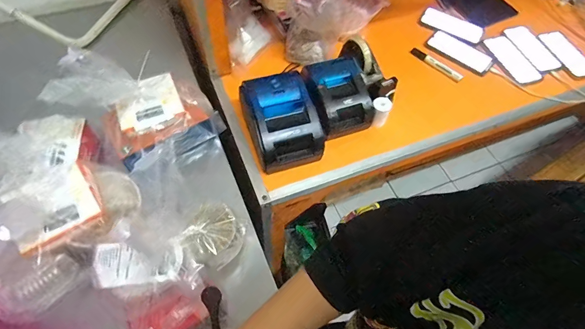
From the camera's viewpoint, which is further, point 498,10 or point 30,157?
point 498,10

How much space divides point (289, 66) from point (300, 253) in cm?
66.7

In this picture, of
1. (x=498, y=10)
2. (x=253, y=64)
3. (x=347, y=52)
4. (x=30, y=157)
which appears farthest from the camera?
(x=498, y=10)

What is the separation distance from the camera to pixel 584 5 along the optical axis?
1.057 meters

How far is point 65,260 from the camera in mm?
509

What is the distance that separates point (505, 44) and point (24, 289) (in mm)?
1150

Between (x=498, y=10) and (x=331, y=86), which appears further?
(x=498, y=10)

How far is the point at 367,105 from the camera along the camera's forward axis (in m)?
0.712

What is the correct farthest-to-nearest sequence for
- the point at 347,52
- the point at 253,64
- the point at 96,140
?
1. the point at 253,64
2. the point at 347,52
3. the point at 96,140

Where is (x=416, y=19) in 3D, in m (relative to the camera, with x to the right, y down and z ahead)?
(0.352, -0.412, 0.978)

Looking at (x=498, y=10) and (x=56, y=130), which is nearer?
(x=56, y=130)

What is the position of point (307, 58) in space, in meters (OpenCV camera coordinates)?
(0.035, -0.254, 0.826)

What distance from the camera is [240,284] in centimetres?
62.7

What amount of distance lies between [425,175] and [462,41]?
87.8 cm

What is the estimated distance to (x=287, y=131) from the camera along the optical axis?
648mm

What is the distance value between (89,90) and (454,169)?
1603 mm

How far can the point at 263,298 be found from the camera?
628 millimetres

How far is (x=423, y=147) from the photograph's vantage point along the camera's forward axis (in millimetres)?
767

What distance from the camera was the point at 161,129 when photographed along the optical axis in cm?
59.5

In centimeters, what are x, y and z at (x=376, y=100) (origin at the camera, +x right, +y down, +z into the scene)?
(17.6, -13.4, 72.0)

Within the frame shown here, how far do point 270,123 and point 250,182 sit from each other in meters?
0.121

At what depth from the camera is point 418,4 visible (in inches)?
40.34

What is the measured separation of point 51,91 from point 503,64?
0.992m
